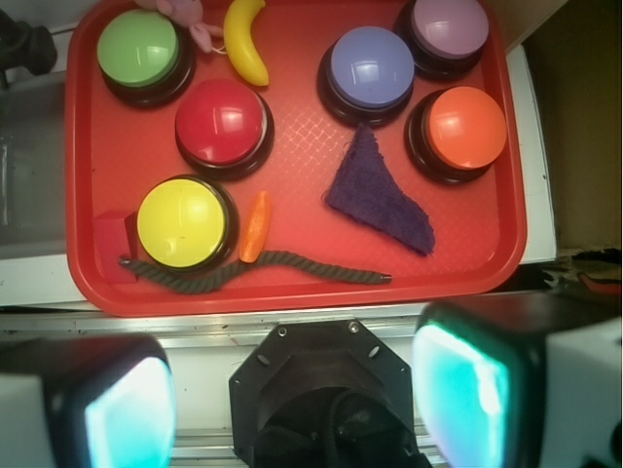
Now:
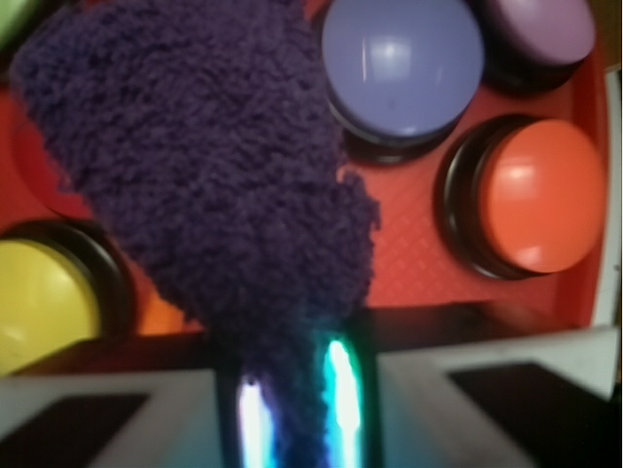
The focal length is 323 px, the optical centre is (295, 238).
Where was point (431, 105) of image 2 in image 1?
[391, 89]
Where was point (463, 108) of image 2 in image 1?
[408, 88]
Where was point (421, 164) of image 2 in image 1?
[394, 124]
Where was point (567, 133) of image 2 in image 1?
[470, 92]
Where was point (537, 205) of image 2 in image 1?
[460, 132]
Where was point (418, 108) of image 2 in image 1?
[385, 92]
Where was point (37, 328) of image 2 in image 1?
[194, 231]
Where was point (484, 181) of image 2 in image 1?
[427, 124]
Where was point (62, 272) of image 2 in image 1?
[209, 198]
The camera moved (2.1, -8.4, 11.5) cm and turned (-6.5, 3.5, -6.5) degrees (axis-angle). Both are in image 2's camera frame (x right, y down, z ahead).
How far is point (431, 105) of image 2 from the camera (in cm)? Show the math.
In image 1: (391, 89)
Lens distortion: small
Corrected for the turn = (391, 89) rotated by (6.5, -3.5, 6.5) degrees = (394, 57)
Shift in y = 57 - 105 = -48 px
Pixels from centre = 57 - 238 = -181 px
Depth = (focal length * move down - pixels from centre * move ahead) / shift = (323 * (-8.4) - (-181) * 11.5) / (-48) = (-2713.2 - (-2081.5)) / (-48) = -631.7 / (-48) = 13.2 cm
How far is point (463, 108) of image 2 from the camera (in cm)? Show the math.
In image 1: (408, 88)
Lens distortion: small
Corrected for the turn = (408, 88) rotated by (6.5, -3.5, 6.5) degrees = (411, 58)
Shift in x = 411 - 463 = -52 px
Pixels from centre = 411 - 295 = 116 px
Depth = (focal length * move right - pixels from centre * move ahead) / shift = (323 * 2.1 - 116 * 11.5) / (-52) = (678.3 - 1334) / (-52) = -655.7 / (-52) = 12.6 cm
